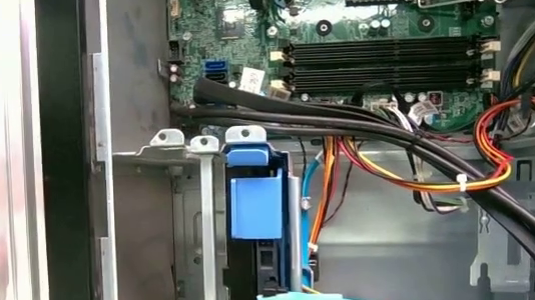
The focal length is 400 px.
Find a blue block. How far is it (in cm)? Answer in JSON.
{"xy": [256, 196], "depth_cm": 16.8}
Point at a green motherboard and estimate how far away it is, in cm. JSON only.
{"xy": [214, 25], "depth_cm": 30.5}
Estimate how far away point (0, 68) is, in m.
0.344
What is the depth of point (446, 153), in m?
0.229
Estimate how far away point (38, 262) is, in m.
0.351
